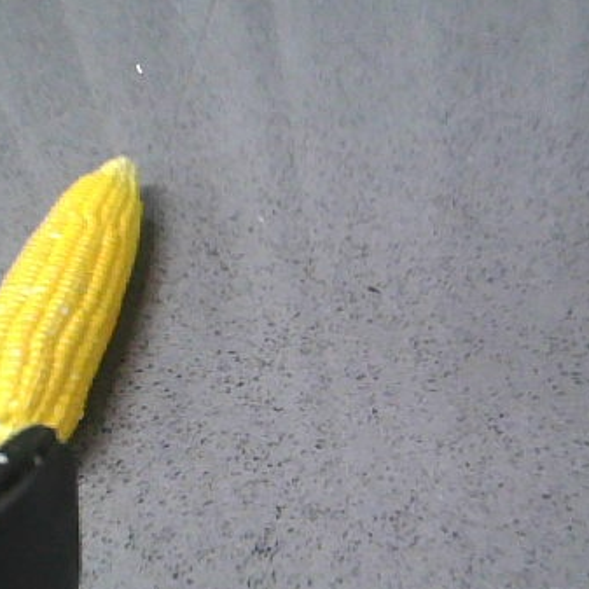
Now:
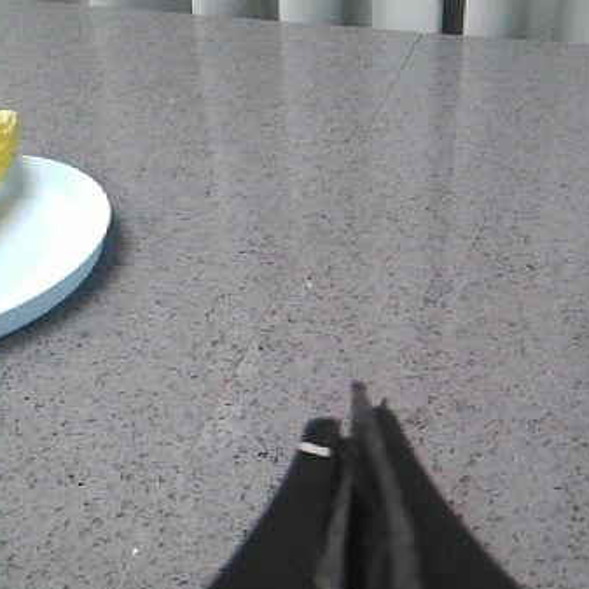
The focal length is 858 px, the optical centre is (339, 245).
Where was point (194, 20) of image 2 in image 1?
out of view
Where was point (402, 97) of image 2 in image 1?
[208, 73]
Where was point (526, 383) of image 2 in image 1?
[383, 462]
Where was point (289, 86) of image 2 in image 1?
[75, 80]
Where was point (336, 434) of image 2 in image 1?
on the gripper
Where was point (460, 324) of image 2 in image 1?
[302, 392]
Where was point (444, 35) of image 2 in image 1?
out of view
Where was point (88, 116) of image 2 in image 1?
out of view
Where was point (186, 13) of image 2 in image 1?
out of view
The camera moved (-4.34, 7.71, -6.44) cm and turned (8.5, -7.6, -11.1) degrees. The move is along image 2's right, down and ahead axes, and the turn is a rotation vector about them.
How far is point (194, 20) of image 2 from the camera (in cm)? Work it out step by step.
Same point in image 1: out of view, so can't triangulate
Estimated depth ≈ 81.0 cm
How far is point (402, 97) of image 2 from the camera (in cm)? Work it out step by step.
Same point in image 1: (208, 73)
Lens distortion: small
Corrected for the turn = (208, 73) rotated by (-8.5, 7.6, 11.1) degrees = (346, 192)
Parallax in y = 192 - 97 = 95 px
Pixels from centre = 192 - 245 = -53 px
Depth = (focal length · move down - pixels from centre · move ahead) / parallax = (858 · 7.71 - (-53) · (-6.44)) / 95 = (6615.18 - 341.32) / 95 = 6273.86 / 95 = 66.0 cm
